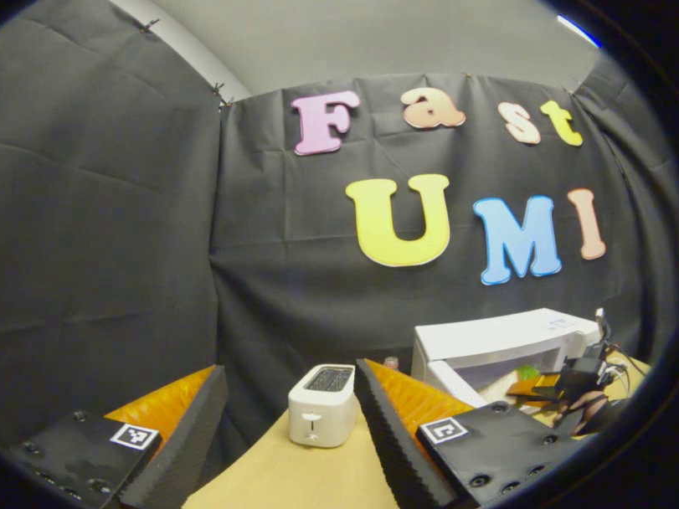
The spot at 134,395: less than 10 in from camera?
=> no
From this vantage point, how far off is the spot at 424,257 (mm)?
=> 855 mm
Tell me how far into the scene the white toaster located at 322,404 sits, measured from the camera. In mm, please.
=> 470 mm
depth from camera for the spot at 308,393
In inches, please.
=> 19.8 in
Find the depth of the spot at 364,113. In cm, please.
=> 99.8 cm
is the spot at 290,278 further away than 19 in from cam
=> yes
